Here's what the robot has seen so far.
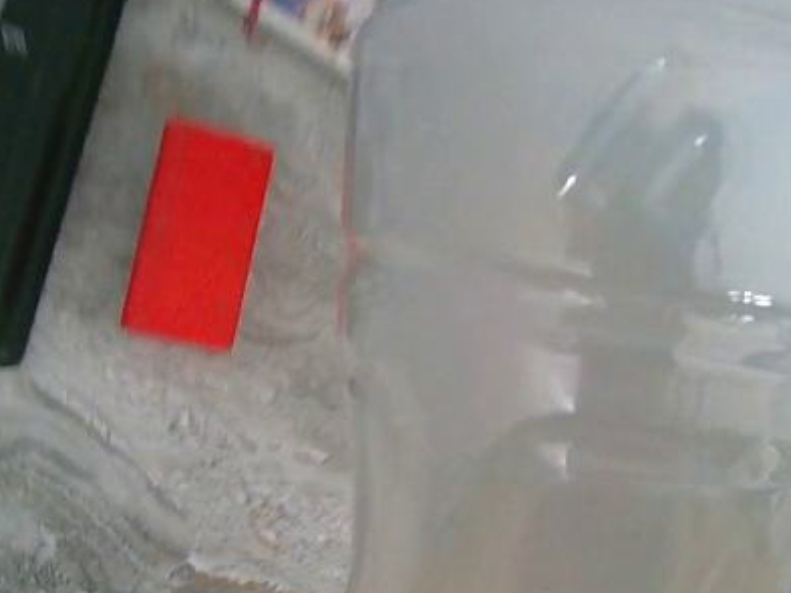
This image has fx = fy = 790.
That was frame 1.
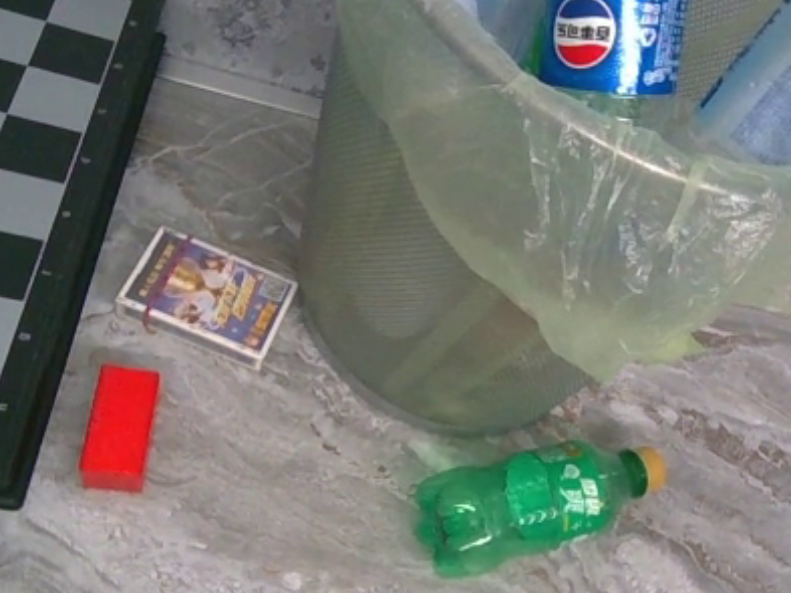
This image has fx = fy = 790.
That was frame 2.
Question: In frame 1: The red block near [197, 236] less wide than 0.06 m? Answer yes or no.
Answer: Yes.

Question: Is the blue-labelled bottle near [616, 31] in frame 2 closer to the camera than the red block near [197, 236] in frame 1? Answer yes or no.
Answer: No.

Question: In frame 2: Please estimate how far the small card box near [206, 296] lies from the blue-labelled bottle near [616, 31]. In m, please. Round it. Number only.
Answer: 0.29

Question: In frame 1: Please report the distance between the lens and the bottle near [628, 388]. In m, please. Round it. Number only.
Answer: 0.08

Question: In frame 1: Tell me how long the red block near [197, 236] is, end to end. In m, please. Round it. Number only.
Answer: 0.06

